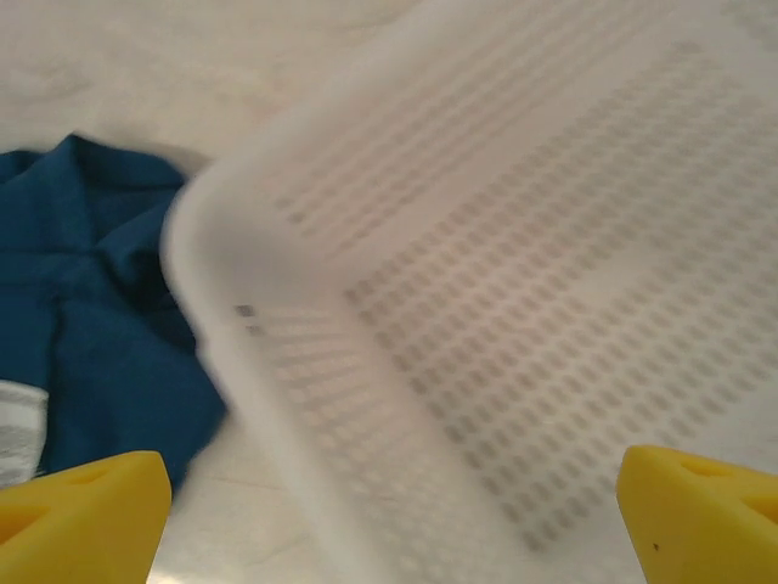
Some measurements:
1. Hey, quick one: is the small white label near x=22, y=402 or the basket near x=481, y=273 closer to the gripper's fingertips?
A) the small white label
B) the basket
B)
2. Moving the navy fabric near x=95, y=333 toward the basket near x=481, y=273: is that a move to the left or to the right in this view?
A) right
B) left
A)
